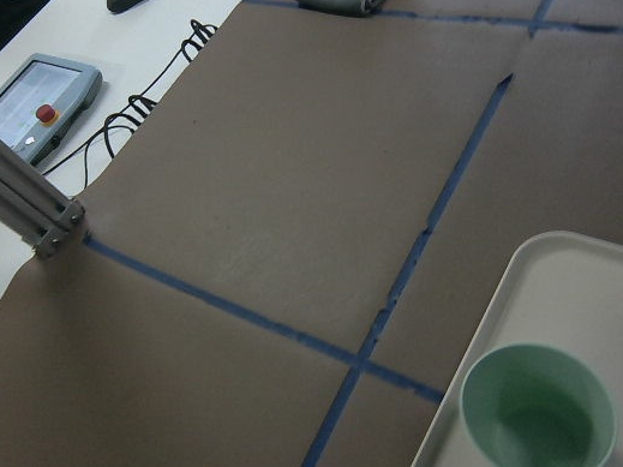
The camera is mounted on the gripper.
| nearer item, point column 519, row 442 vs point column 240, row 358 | Point column 519, row 442 |
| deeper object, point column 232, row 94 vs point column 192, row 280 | Point column 232, row 94 |
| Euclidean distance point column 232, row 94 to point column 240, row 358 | 33.1 cm |
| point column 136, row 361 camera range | 49.7 cm |
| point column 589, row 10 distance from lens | 54.0 cm |
